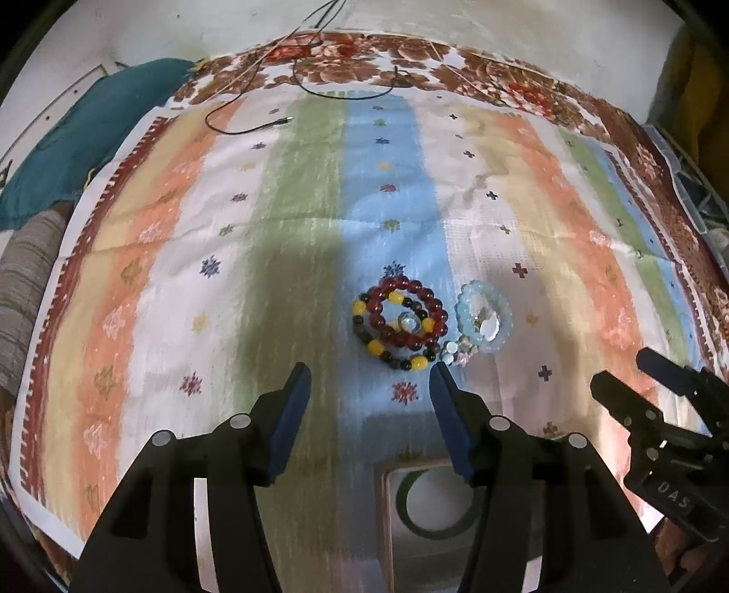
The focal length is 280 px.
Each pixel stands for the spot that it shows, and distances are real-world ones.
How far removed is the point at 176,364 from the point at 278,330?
106mm

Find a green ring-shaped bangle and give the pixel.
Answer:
(403, 507)

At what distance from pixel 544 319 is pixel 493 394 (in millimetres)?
104

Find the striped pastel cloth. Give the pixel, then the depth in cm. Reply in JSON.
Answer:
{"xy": [182, 255], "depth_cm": 25.9}

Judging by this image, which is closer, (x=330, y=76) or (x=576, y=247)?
(x=576, y=247)

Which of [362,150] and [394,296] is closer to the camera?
[394,296]

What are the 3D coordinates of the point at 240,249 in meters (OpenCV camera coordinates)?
(-0.133, -0.053, 0.264)

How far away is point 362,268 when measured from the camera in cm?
27.2

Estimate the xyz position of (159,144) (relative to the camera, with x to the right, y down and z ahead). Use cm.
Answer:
(-41.9, -31.1, 37.4)

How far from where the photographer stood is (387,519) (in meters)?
0.13

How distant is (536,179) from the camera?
36.5cm

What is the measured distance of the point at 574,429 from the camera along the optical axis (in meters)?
0.20

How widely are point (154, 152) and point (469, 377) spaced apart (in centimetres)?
62.8

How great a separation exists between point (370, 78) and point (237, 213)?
0.48 meters

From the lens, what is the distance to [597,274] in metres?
0.29

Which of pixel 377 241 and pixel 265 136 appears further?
pixel 265 136

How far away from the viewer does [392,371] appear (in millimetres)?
228

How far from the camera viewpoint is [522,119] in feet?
1.57

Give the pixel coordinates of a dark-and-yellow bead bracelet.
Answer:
(387, 351)

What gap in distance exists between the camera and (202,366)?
0.692 feet
